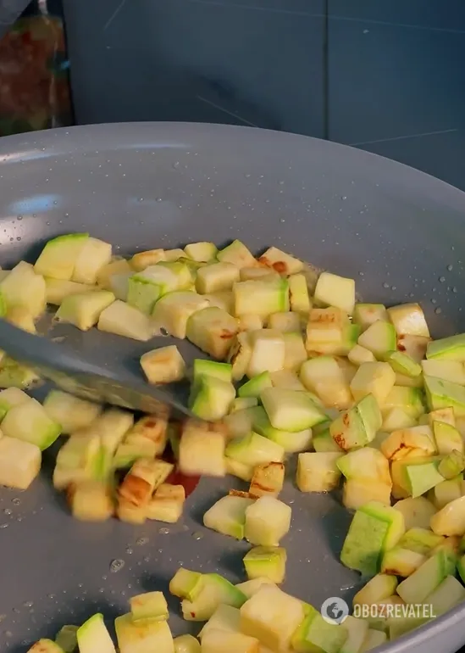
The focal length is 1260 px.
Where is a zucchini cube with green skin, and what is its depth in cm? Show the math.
Location: (371, 537)
Edge pixels: (352, 568), (390, 507)
Size in the image = √((390 − 352)² + (568 − 507)²) = 72 px
True size ≈ 2.0 cm
Depth = focal length × true size / size in the image = 1260 × 2.0 / 72 = 35.0 cm
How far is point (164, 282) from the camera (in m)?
0.426
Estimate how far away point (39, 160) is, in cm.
43.8
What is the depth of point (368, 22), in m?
0.410
